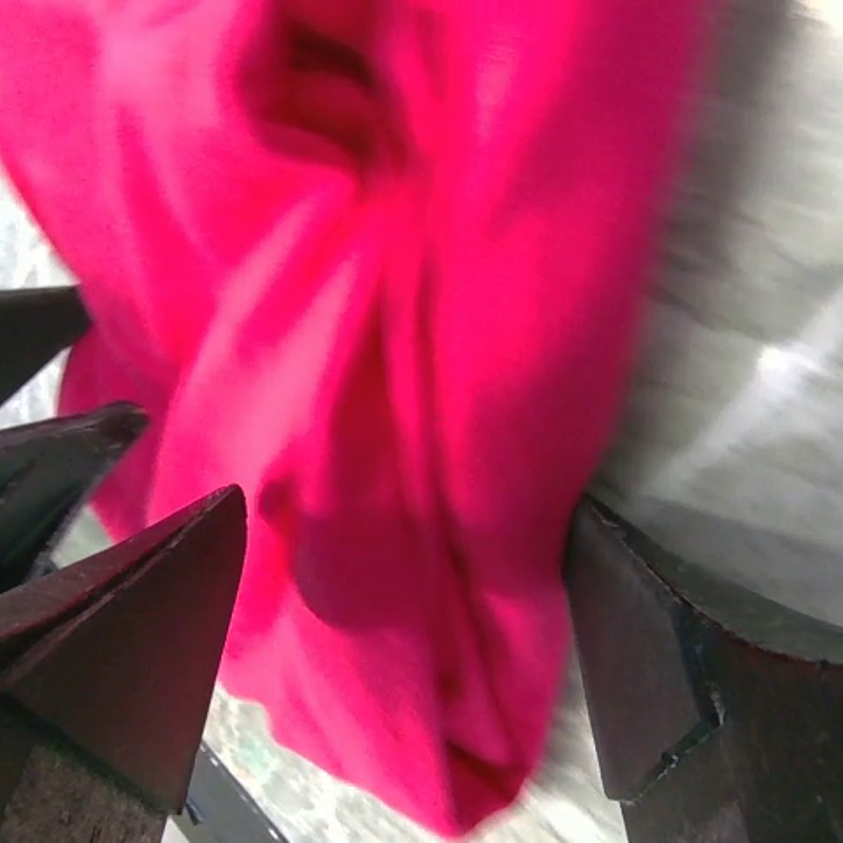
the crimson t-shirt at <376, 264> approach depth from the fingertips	2 cm
